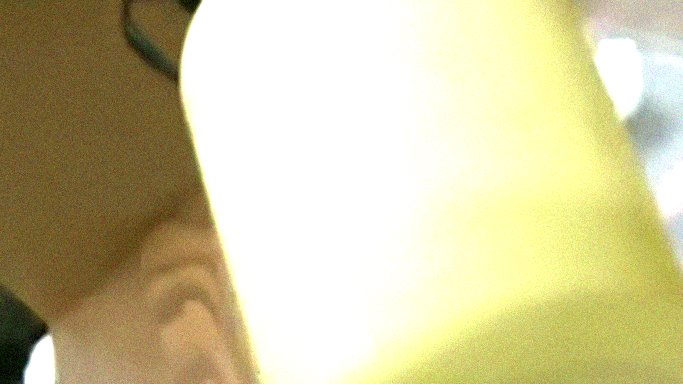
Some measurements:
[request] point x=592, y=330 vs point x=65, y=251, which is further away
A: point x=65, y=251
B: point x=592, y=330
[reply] A
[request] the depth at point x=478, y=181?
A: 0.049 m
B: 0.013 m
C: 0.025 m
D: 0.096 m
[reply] D
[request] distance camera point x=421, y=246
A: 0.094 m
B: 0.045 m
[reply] A
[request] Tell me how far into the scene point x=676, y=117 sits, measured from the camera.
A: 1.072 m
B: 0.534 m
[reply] B
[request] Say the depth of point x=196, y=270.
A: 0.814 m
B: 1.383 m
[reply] A
